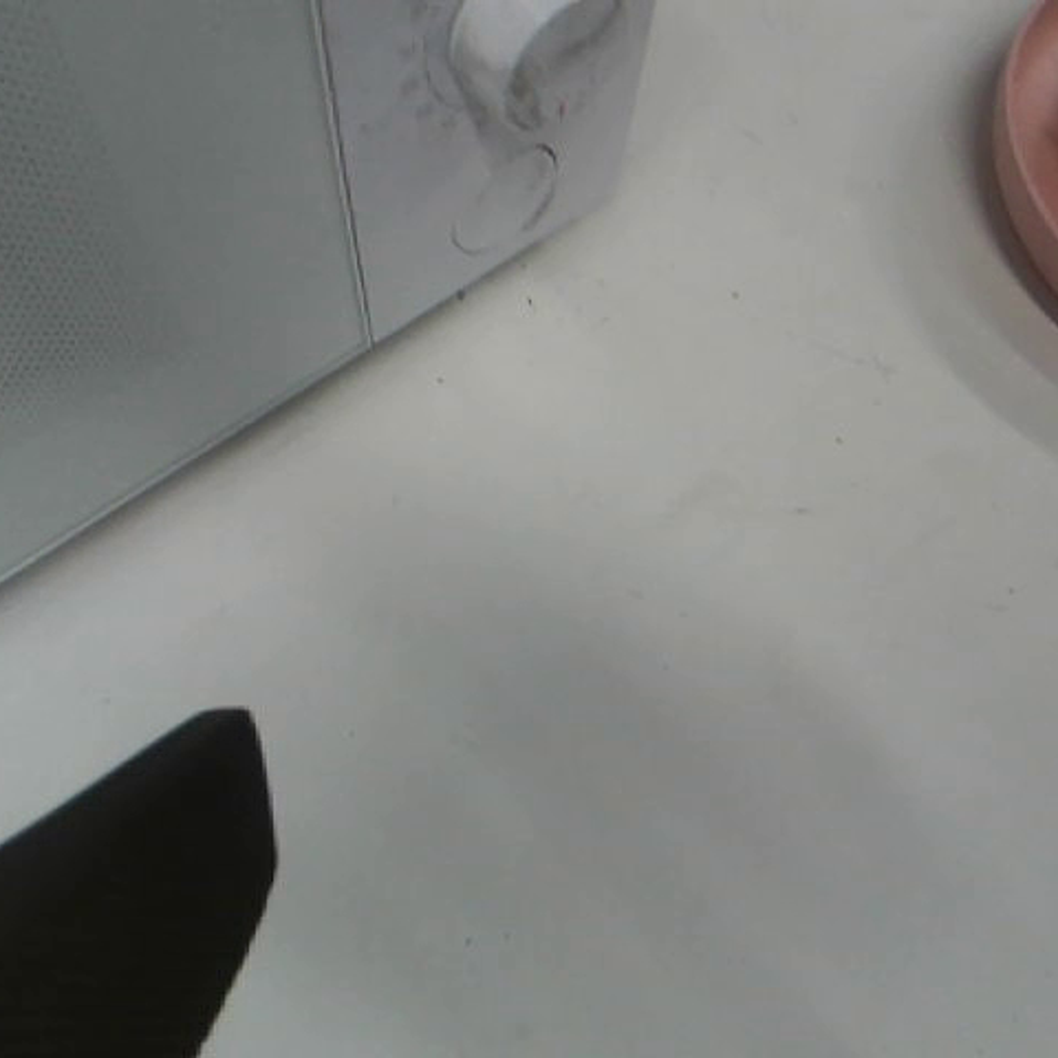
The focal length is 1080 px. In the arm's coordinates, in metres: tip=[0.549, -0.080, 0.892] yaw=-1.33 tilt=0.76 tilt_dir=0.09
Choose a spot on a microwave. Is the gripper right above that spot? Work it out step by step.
Microwave: at (225, 192)
Going straight down, the gripper lands at: (558, 855)
Offset right in the picture ≈ -0.080 m
Offset up in the picture ≈ 0.122 m
Picture right, in the arm's axes = (cos(yaw), sin(yaw)) = (cos(-1.33), sin(-1.33)) = (0.238, -0.971)
Picture up, in the arm's axes = (-sin(yaw), cos(yaw)) = (0.971, 0.238)
Move = offset right × picture right + offset up × picture up = -0.080 × (0.238, -0.971) + 0.122 × (0.971, 0.238) = (0.099, 0.107) m
Target = tip + move = (0.549, -0.080) + (0.099, 0.107) = (0.648, 0.027) m
Distance to move = √(0.099² + 0.107²) = 0.146 m
Lined up (within 0.02 m)? 0.146 ≥ 0.02, so no
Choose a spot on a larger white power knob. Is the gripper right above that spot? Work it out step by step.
Larger white power knob: at (530, 60)
Going straight down, the gripper lands at: (558, 855)
Offset right in the picture ≈ -0.021 m
Offset up in the picture ≈ 0.153 m
Picture right, in the arm's axes = (cos(yaw), sin(yaw)) = (cos(-1.33), sin(-1.33)) = (0.238, -0.971)
Picture up, in the arm's axes = (-sin(yaw), cos(yaw)) = (0.971, 0.238)
Move = offset right × picture right + offset up × picture up = -0.021 × (0.238, -0.971) + 0.153 × (0.971, 0.238) = (0.144, 0.057) m
Target = tip + move = (0.549, -0.080) + (0.144, 0.057) = (0.693, -0.023) m
Distance to move = √(0.144² + 0.057²) = 0.155 m
Lined up (within 0.02 m)? 0.155 ≥ 0.02, so no
